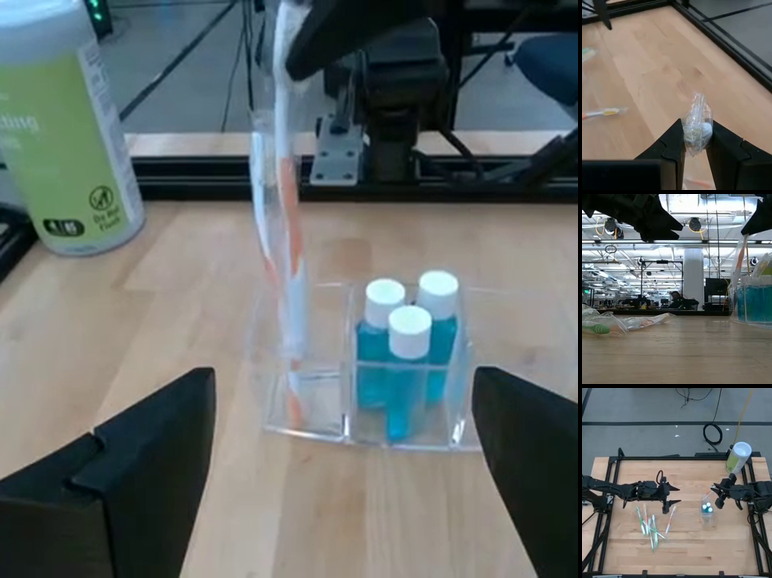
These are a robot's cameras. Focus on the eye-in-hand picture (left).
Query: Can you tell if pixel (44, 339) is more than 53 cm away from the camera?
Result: No
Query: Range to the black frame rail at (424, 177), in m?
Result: Approximately 0.540 m
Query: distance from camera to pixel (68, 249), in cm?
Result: Approximately 50.0 cm
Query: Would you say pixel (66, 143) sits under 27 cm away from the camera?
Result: No
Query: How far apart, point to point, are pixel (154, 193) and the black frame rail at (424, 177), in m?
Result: Approximately 0.292 m
